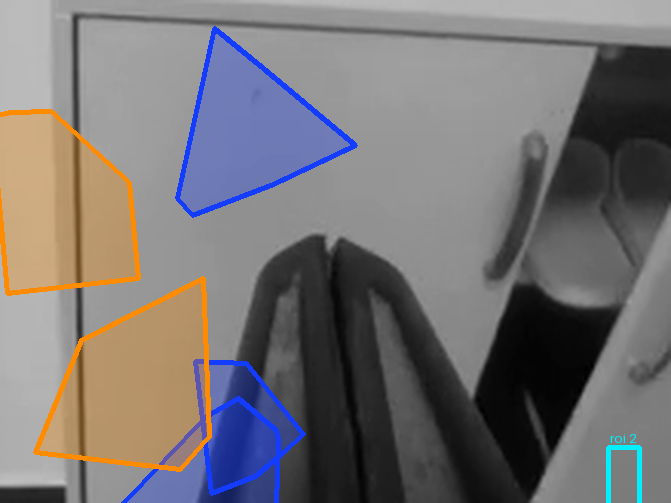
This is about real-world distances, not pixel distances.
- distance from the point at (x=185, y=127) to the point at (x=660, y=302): 8.5 inches
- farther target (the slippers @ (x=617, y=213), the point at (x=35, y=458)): the point at (x=35, y=458)
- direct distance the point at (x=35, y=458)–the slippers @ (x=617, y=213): 21.2 inches
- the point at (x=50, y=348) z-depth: 31.1 inches
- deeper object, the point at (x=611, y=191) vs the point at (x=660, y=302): the point at (x=611, y=191)
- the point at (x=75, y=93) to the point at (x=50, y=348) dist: 17.8 inches
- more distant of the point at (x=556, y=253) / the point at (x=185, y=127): the point at (x=556, y=253)
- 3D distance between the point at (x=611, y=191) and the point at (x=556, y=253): 3.0 inches
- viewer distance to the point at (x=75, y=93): 14.9 inches
